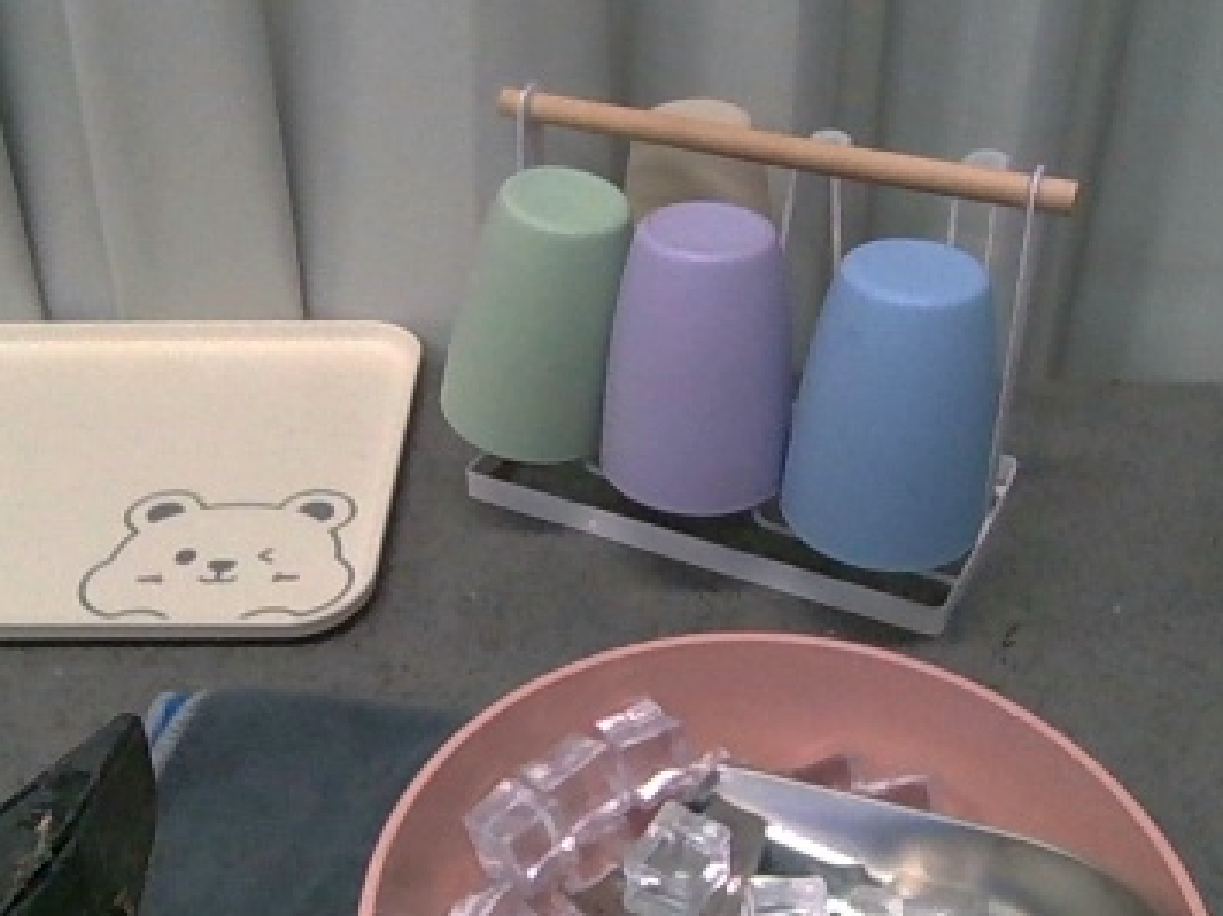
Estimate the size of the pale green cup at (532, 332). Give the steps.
True span ≈ 12.3 cm
Endpoints: (512, 460), (558, 167)
Span in pixels = sqrt((558 - 512)^2 + (460 - 167)^2) = 297 px
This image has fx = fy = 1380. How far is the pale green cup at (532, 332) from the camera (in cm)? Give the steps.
Distance = focal length * true span / span in pixels = 1380 * 12.3 / 297 = 57.2 cm
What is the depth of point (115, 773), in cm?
9.0
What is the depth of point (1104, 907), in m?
0.312
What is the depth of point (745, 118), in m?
0.676
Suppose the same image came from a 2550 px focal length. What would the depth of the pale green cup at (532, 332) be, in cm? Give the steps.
Distance = focal length * true span / span in pixels = 2550 * 12.3 / 297 = 105.6 cm
